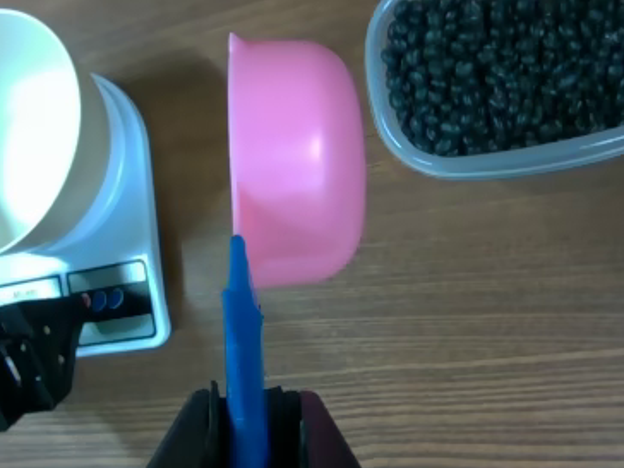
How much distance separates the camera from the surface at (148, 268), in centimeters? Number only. 38.2
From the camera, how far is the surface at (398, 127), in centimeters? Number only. 29.8
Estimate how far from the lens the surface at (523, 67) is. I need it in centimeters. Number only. 31.5
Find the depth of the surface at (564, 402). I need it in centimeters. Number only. 33.3
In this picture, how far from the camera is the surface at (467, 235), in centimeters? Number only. 35.5
